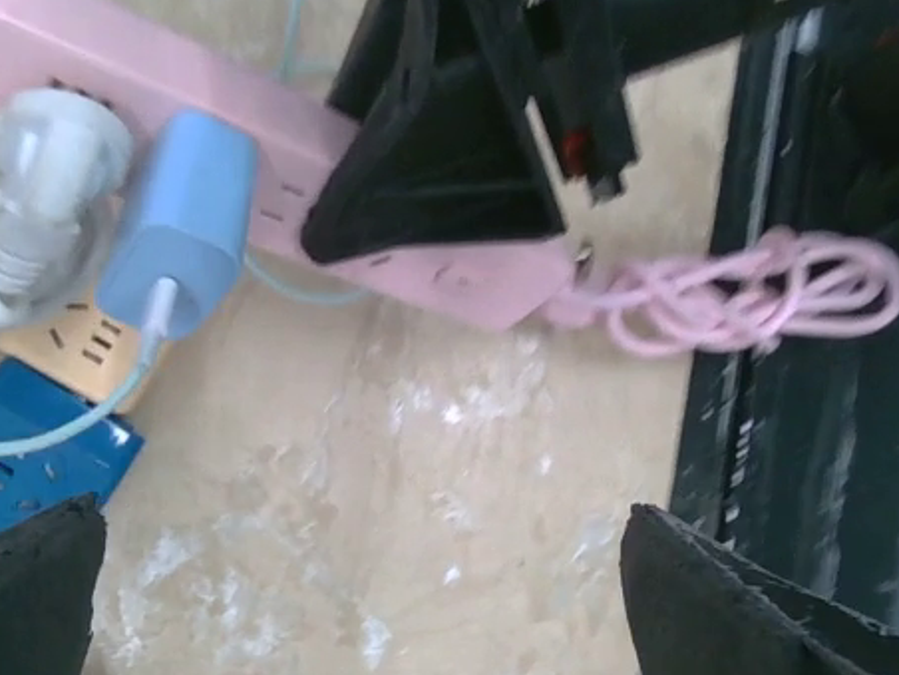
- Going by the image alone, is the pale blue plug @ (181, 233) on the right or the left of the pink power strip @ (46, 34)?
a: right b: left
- a
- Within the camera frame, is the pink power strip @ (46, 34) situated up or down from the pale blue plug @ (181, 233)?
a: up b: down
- a
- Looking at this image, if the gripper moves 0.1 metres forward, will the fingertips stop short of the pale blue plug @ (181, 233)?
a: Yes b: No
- b
